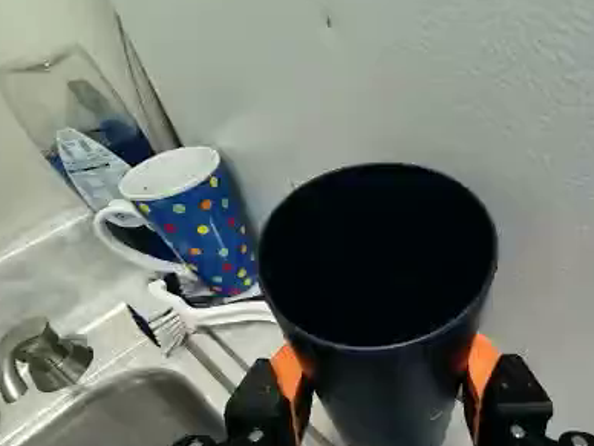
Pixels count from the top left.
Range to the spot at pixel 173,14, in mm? about 312 mm
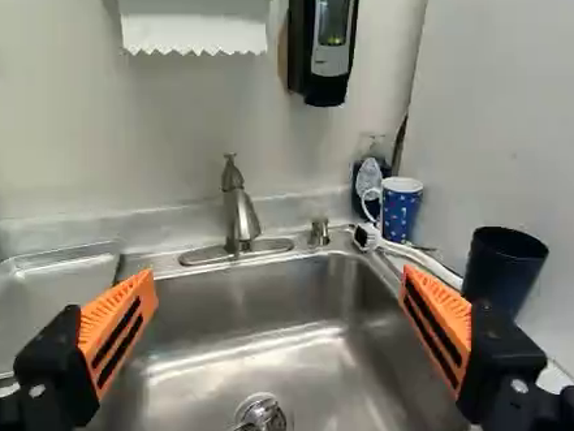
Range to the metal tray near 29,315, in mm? about 549 mm
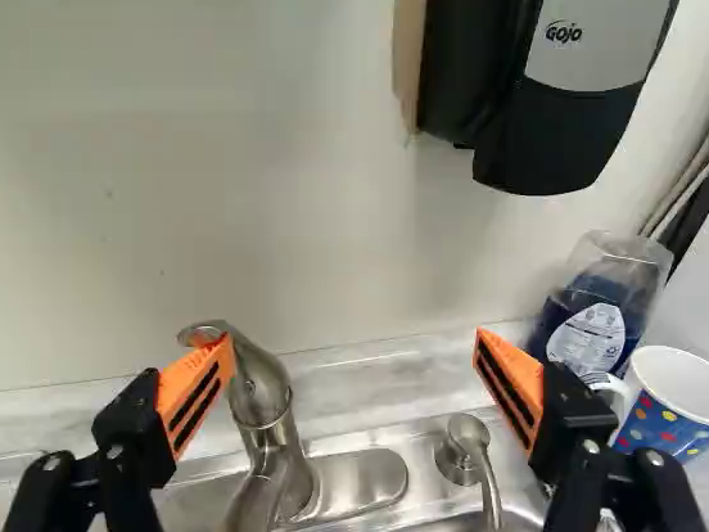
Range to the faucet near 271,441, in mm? about 236 mm
